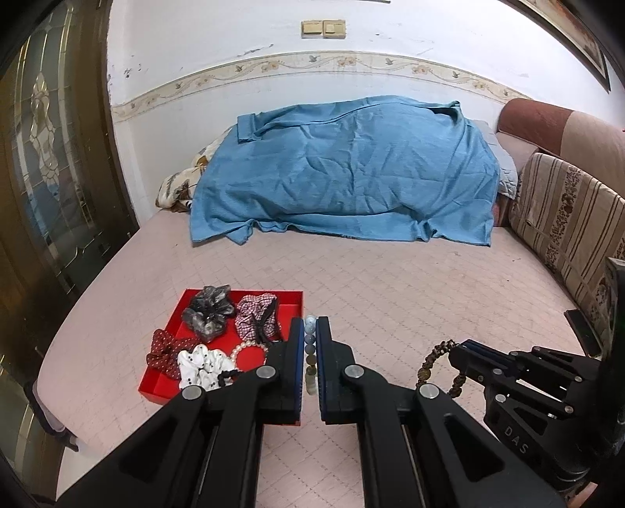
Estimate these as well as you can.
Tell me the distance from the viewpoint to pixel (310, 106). 780mm
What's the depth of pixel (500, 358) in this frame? 119mm
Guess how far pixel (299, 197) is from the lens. 646mm
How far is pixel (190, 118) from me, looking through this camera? 818mm
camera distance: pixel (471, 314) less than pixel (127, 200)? yep
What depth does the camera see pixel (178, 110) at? 793mm
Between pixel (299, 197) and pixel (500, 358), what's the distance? 605mm
